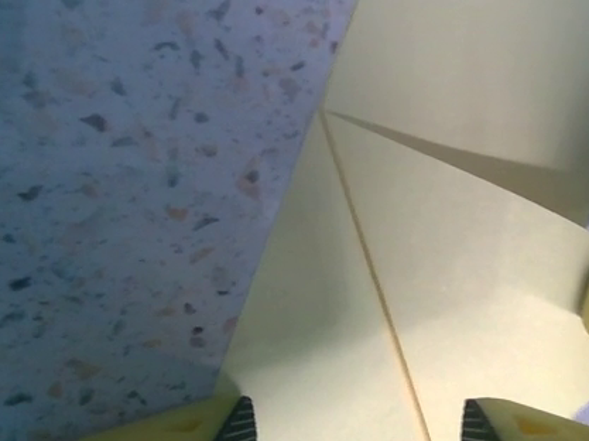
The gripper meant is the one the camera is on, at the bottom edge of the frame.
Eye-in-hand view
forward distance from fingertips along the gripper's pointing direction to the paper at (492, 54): 0.044 meters
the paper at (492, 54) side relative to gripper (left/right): right
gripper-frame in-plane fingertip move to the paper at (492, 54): right: 0.026 meters; up: 0.053 meters
